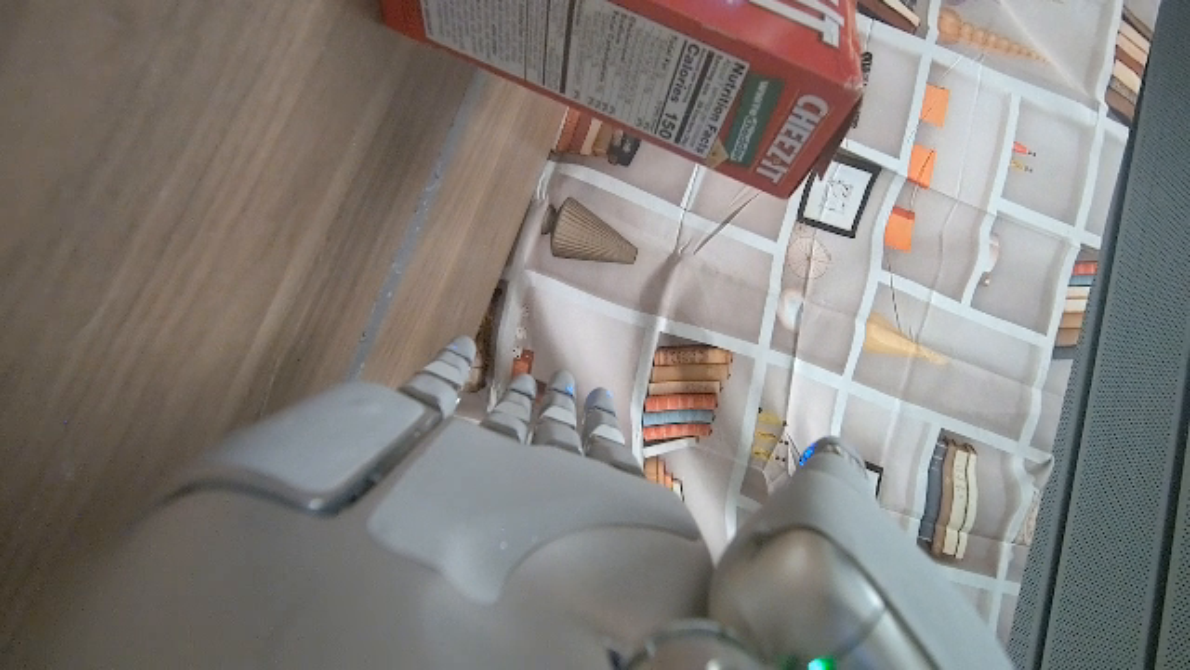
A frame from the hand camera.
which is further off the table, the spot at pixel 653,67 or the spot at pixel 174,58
the spot at pixel 653,67

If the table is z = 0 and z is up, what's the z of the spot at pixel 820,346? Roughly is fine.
44 cm

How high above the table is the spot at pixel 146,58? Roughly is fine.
0 cm

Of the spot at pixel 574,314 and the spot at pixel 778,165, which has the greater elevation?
the spot at pixel 778,165

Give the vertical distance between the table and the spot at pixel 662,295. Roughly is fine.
21 cm

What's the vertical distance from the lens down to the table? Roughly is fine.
13 cm

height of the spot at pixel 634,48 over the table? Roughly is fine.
11 cm

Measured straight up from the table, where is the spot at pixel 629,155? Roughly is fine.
10 cm

